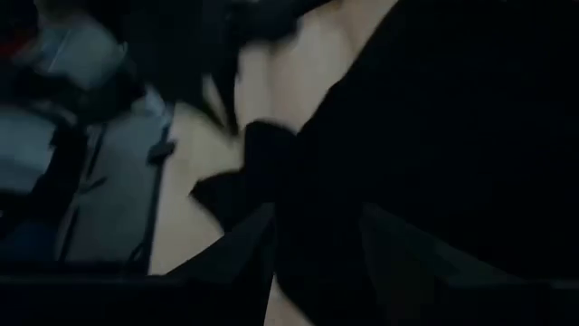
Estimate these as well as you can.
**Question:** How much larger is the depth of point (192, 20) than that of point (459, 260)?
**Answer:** Roughly 116 millimetres

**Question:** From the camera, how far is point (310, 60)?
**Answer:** Roughly 420 millimetres

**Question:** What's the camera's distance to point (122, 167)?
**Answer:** Roughly 2024 millimetres

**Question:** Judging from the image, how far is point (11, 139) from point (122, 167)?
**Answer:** Roughly 630 millimetres

